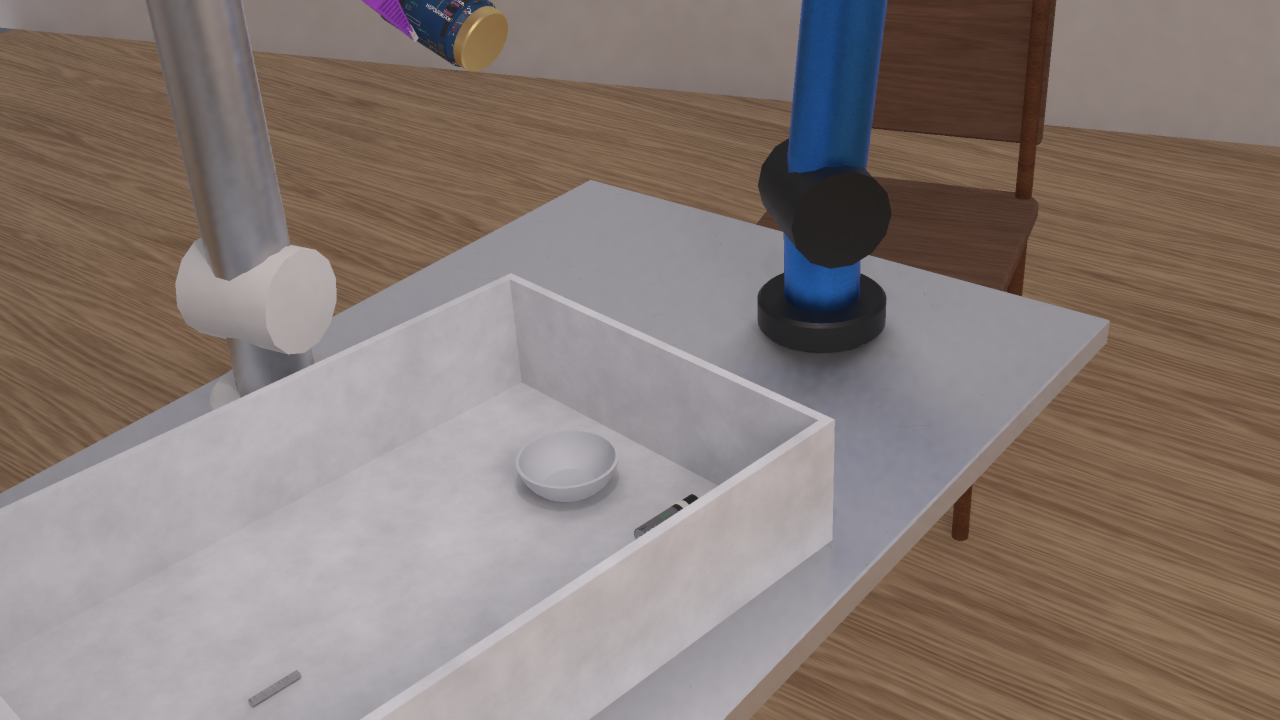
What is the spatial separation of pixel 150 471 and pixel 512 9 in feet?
11.421

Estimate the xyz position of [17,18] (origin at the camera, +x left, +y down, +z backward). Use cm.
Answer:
(236.8, -129.9, -526.7)

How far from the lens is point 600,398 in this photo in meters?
1.307

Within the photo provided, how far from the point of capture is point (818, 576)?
111.8cm

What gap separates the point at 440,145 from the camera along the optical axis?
401.1 cm

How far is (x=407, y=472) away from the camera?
1.271 meters

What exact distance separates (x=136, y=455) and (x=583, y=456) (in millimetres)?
382

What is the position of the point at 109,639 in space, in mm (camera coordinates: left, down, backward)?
(419, 221, -1094)

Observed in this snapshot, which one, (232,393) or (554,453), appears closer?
(554,453)

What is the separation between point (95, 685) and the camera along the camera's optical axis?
1.049 metres

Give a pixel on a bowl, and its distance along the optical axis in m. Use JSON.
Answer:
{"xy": [567, 464], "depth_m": 1.257}

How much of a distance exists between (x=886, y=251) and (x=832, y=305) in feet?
2.809

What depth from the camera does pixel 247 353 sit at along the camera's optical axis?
4.268 feet

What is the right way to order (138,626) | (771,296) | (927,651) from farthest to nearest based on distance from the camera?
(927,651)
(771,296)
(138,626)

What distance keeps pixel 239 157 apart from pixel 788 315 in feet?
1.841

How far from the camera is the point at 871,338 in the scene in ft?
4.686

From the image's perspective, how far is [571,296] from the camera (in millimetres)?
1559

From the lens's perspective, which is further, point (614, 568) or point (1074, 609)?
point (1074, 609)
